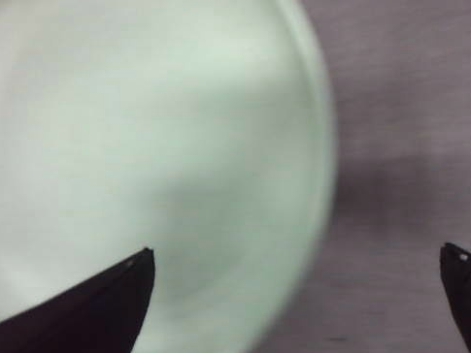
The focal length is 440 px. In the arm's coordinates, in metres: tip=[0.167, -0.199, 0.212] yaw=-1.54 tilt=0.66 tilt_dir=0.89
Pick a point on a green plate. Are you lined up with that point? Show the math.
Green plate: at (147, 152)
Where the gripper would land if it went straight down: (449, 222)
Offset right in the picture ~ -0.101 m
Offset up in the picture ~ 0.041 m
Picture right, in the arm's axes = (cos(yaw), sin(yaw)) = (cos(-1.54), sin(-1.54)) = (0.031, -1.000)
Picture up, in the arm's axes = (-sin(yaw), cos(yaw)) = (1.000, 0.031)
Move = offset right * picture right + offset up * picture up = -0.101 * (0.031, -1.000) + 0.041 * (1.000, 0.031) = (0.038, 0.102) m
New position = tip + move = (0.167, -0.199) + (0.038, 0.102) = (0.205, -0.097) m
Distance to move = sqrt(0.038**2 + 0.102**2) = 0.109 m
Lined up (within 0.02 m)? 0.109 >= 0.02, so no
